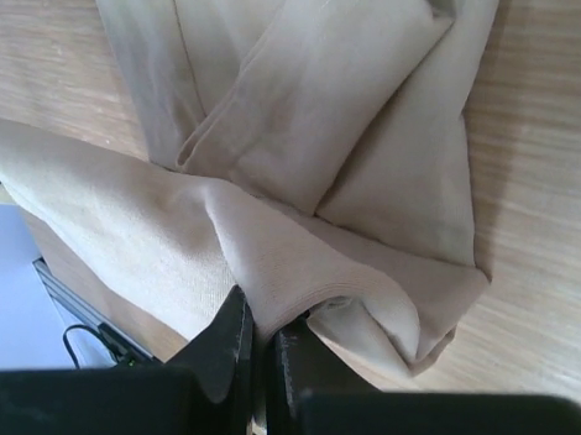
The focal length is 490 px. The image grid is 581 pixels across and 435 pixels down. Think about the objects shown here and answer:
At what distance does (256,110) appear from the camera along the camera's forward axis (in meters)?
0.225

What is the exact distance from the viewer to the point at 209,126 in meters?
0.254

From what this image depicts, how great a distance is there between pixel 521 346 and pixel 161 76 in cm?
22.0

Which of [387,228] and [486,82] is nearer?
[486,82]

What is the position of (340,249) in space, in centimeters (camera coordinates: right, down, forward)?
(2.3, 1.4, 22.1)

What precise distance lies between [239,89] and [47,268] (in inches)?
26.44

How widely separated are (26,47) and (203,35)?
240mm

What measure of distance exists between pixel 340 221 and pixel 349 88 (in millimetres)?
68

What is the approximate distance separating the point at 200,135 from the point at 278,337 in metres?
0.183

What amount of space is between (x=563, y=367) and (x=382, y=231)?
0.300 ft

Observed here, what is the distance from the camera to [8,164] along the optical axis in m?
0.204

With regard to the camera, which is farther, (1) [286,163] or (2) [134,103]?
(2) [134,103]

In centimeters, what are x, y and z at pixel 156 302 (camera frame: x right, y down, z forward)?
(-5.1, 3.2, 18.0)

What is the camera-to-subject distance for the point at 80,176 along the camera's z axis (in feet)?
0.608

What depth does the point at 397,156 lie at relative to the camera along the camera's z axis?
193 mm

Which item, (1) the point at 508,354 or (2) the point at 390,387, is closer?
(2) the point at 390,387

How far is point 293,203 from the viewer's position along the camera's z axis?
23.7cm

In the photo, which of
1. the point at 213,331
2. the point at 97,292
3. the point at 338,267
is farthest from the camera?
the point at 97,292

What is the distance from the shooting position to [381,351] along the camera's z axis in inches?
5.55

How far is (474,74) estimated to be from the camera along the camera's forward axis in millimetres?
161

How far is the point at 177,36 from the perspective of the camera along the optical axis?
0.787 ft

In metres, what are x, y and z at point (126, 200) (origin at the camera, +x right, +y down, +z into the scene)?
(-0.059, -0.006, 0.172)

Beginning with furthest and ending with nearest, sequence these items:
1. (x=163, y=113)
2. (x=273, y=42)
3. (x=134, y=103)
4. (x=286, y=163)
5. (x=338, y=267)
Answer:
(x=134, y=103), (x=163, y=113), (x=286, y=163), (x=273, y=42), (x=338, y=267)
